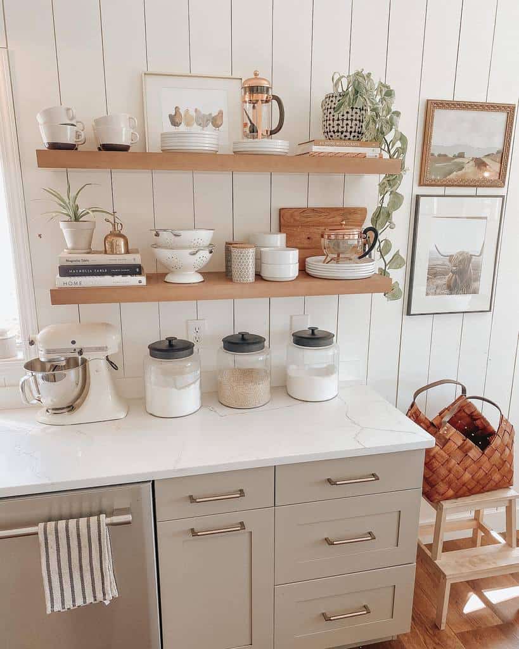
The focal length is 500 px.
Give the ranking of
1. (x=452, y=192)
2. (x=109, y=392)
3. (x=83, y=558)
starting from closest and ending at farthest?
1. (x=83, y=558)
2. (x=109, y=392)
3. (x=452, y=192)

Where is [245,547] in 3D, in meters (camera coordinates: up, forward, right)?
(-0.70, 1.59, -0.04)

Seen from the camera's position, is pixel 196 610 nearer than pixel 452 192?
Yes

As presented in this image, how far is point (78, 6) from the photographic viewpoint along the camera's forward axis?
5.42 ft

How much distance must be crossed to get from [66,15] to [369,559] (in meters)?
2.07

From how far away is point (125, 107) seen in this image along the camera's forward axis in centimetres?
174

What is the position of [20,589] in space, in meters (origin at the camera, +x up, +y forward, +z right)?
(-0.76, 1.44, -0.69)

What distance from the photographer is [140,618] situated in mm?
1543

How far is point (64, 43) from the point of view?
1.67 meters

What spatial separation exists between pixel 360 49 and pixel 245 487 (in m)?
1.61

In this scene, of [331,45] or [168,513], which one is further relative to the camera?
[331,45]

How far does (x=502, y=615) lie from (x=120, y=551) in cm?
158

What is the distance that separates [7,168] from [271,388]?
4.13ft

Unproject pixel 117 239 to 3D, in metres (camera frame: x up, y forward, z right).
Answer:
(0.28, 1.65, -0.47)

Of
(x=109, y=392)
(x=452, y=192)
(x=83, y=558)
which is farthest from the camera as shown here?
(x=452, y=192)

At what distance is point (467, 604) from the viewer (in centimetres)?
209

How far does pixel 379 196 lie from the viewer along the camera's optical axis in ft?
6.63

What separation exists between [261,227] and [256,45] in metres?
0.64

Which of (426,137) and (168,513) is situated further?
(426,137)

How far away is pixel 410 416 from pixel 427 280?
57cm

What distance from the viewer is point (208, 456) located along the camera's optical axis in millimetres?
1538

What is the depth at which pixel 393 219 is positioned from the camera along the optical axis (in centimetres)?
205

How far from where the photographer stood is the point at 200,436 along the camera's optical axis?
1661 mm
